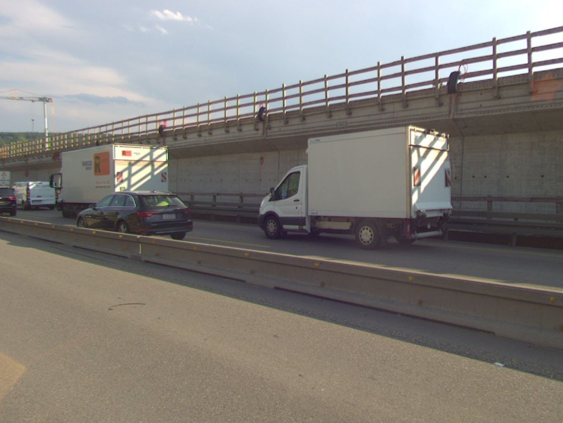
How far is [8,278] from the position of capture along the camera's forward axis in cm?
840

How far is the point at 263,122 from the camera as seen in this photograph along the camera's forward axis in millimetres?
22208

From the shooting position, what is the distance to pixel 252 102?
22474mm

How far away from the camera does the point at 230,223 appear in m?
21.7

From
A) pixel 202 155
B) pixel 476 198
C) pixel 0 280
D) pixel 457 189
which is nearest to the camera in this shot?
pixel 0 280

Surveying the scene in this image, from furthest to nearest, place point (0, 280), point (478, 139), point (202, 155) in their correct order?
point (202, 155)
point (478, 139)
point (0, 280)

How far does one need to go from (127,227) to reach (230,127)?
12.9m

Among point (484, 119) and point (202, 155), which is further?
point (202, 155)

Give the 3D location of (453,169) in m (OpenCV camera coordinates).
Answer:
(4.30, -1.00, 10.80)

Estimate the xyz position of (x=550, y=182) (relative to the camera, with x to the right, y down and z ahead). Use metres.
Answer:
(8.69, -0.90, 13.67)

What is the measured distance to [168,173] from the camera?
21.6m

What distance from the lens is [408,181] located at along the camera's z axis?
9.91 m

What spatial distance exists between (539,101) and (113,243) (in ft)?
41.2

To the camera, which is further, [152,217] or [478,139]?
[478,139]

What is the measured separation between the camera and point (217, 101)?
25.0 m

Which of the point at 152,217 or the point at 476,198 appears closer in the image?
the point at 152,217

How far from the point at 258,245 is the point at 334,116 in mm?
8657

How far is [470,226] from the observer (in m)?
12.1

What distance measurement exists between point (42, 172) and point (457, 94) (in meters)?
48.3

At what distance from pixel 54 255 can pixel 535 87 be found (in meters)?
14.0

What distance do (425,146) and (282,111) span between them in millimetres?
11947

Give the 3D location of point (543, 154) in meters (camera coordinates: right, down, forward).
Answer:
(8.52, -1.79, 13.74)

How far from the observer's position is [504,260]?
355 inches
